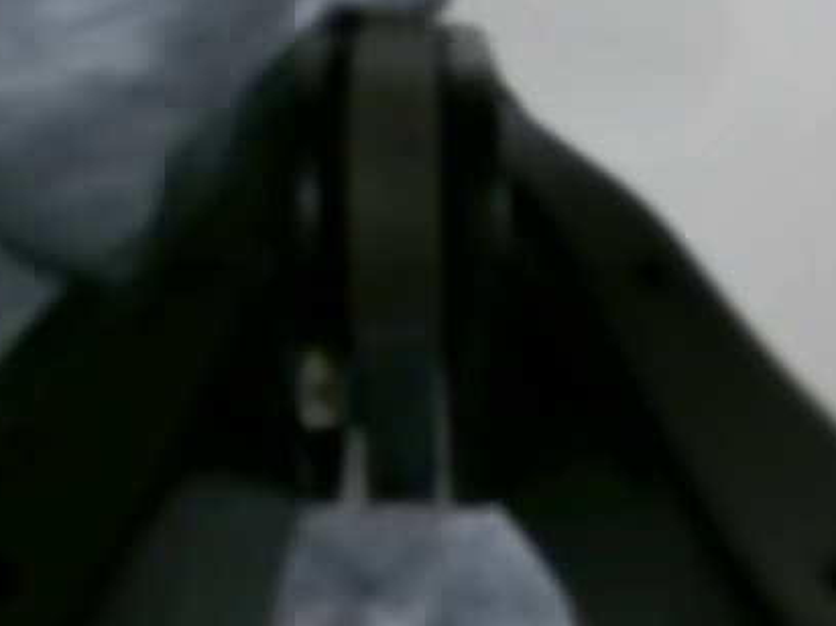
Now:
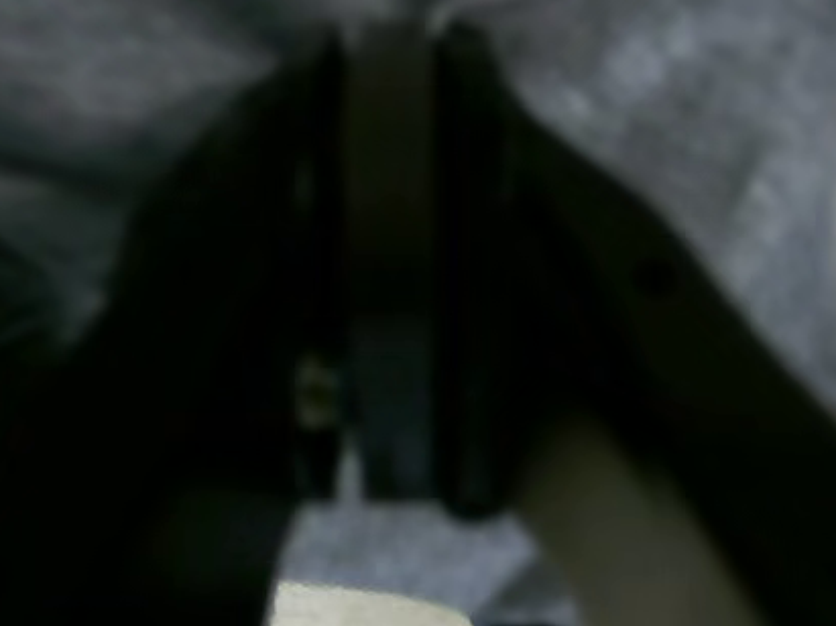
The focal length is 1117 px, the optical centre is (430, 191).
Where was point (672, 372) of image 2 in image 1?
on the gripper
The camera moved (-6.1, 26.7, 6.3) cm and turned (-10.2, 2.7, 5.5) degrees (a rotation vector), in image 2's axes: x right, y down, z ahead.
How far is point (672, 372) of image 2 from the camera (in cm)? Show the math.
In image 1: it moves with the camera, so can't triangulate
Depth ~ 7.1 cm
